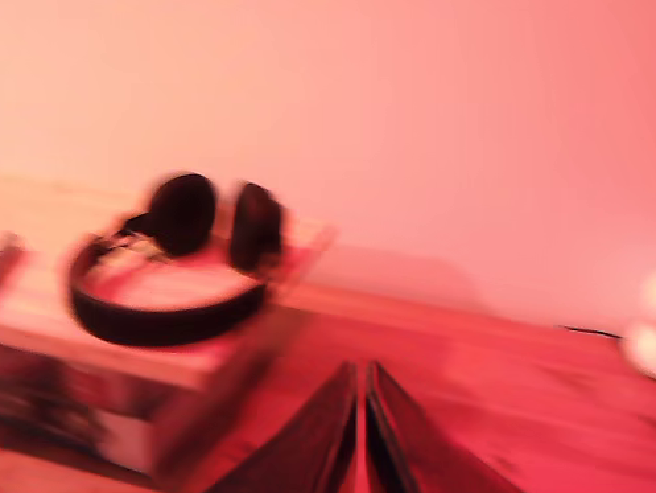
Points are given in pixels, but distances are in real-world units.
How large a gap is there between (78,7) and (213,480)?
0.594 m

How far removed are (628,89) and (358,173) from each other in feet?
1.037

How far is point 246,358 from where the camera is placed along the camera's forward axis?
2.044 feet

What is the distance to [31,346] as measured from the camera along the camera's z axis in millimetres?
434

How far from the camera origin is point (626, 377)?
2.159 feet

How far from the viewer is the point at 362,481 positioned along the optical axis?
1.645 feet

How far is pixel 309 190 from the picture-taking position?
2.546 feet

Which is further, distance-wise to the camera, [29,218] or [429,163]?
[429,163]

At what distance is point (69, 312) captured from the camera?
45.5cm

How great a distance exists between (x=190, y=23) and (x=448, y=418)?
539 millimetres

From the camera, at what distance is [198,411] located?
0.540m

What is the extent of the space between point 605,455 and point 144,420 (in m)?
0.404

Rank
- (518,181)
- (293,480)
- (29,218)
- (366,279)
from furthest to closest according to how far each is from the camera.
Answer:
1. (366,279)
2. (518,181)
3. (29,218)
4. (293,480)

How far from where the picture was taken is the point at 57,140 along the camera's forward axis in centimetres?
84.3

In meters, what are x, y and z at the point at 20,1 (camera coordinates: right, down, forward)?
(-0.387, -0.309, 0.778)

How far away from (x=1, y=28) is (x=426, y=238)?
2.012ft

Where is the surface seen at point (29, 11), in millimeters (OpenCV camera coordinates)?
(-376, -298, 779)

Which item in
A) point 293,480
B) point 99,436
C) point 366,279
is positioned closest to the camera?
point 293,480

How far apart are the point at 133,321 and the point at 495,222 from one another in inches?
18.53

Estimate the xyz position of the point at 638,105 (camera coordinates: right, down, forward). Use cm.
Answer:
(33.5, -15.3, 64.1)

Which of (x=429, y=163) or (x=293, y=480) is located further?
(x=429, y=163)

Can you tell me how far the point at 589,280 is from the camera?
2.383ft

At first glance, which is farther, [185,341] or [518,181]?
[518,181]
